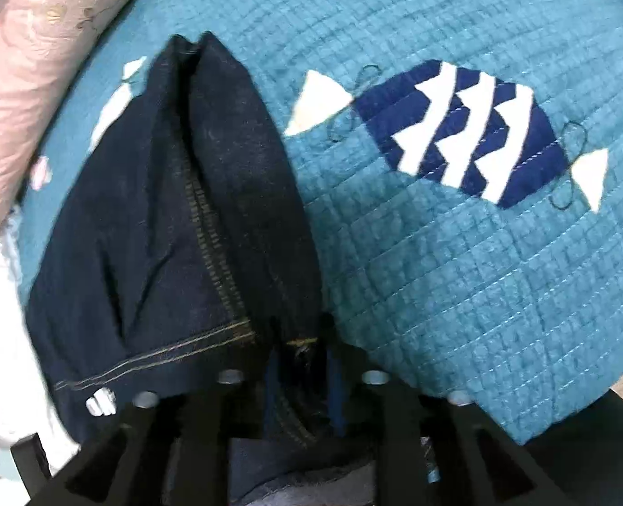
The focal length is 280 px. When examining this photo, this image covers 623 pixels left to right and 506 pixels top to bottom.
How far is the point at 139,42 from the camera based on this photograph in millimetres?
201

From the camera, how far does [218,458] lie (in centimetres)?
4.6

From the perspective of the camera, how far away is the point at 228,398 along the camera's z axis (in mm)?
66

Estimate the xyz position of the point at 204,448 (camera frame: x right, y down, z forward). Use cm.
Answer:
(-2.4, 4.5, 4.8)

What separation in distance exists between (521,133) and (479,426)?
141mm

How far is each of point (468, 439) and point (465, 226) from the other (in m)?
0.100

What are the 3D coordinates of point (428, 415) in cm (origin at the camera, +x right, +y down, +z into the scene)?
(3.3, 4.4, 6.2)

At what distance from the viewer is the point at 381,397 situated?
66 millimetres

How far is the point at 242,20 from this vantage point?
158mm

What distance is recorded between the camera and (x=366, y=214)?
0.135m

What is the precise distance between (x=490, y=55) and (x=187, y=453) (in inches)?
8.72

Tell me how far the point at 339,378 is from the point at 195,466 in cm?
4.7

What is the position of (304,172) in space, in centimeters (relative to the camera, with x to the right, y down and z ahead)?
(-0.4, -4.3, 14.4)

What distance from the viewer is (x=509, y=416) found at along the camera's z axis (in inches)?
4.25

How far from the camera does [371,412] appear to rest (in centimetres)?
6.4

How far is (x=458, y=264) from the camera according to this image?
0.122 m
